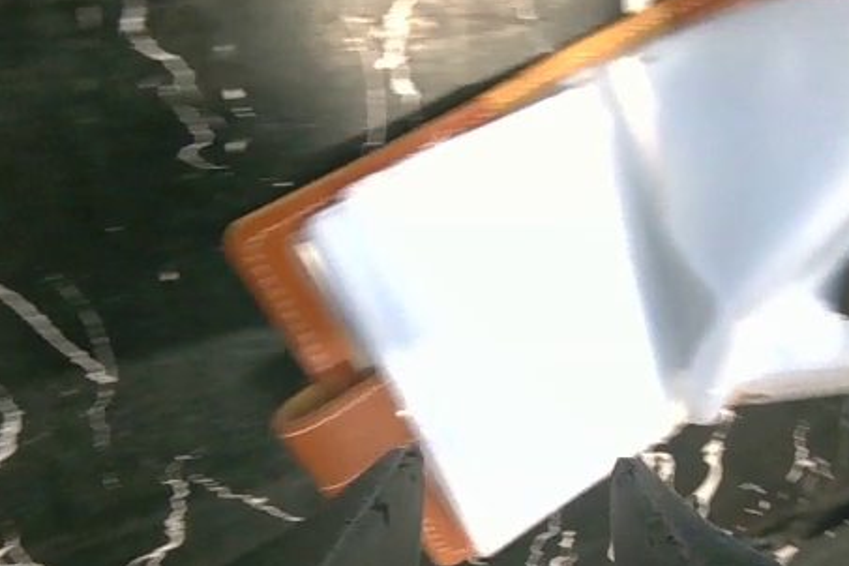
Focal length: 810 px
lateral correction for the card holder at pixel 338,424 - Left
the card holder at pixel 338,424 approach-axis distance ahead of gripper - 2.0 cm
